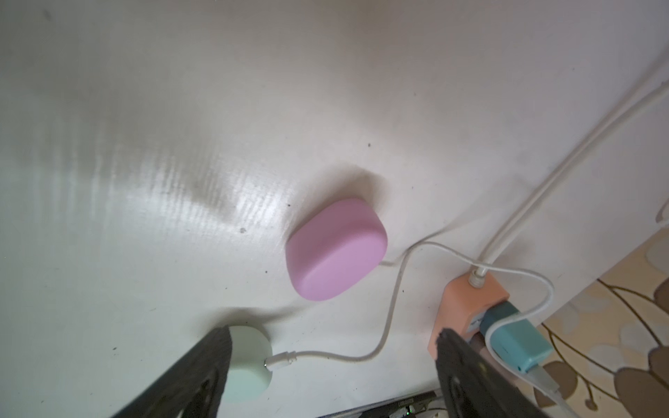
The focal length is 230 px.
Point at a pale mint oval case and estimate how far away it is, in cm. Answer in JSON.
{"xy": [249, 376], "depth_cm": 15.1}
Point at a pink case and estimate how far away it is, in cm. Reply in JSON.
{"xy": [338, 247], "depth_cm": 11.6}
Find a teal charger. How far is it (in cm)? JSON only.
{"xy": [519, 343], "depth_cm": 19.7}
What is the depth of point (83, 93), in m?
0.075
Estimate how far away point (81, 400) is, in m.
0.153
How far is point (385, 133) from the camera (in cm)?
11.9
